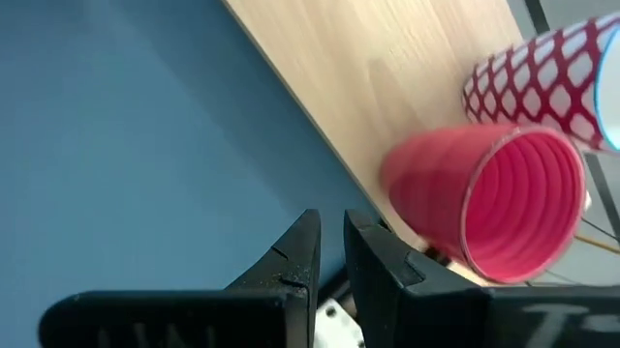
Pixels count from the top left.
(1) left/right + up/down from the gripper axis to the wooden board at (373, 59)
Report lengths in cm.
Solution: Shift 3.7 centimeters right and 5.4 centimeters up.
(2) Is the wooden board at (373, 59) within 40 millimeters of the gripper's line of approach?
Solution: nope
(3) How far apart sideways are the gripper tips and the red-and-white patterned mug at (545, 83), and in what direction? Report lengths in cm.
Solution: Should be 13.1 centimeters right.
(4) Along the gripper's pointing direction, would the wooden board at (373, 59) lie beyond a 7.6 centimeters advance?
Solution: yep
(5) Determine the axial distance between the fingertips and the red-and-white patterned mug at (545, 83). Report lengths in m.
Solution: Approx. 0.099 meters.
